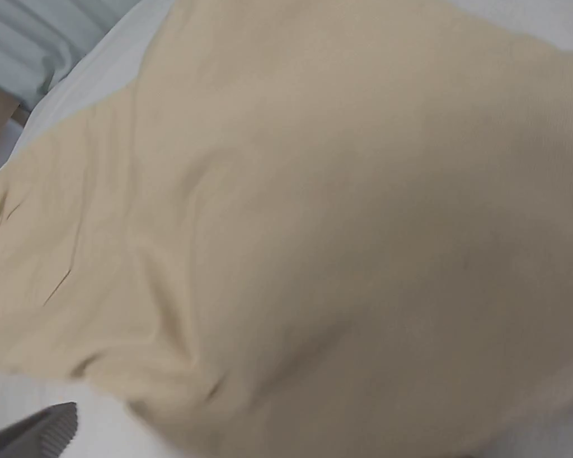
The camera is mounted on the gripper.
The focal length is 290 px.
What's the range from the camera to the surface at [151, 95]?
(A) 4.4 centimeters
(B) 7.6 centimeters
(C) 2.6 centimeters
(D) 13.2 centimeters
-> D
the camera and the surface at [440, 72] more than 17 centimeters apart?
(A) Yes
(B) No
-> B
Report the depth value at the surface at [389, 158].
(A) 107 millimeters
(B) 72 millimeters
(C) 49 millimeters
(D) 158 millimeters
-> A
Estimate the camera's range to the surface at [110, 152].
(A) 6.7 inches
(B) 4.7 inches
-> A
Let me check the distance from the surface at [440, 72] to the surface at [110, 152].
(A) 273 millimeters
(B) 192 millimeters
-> B
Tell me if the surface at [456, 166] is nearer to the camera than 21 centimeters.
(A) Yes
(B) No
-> A
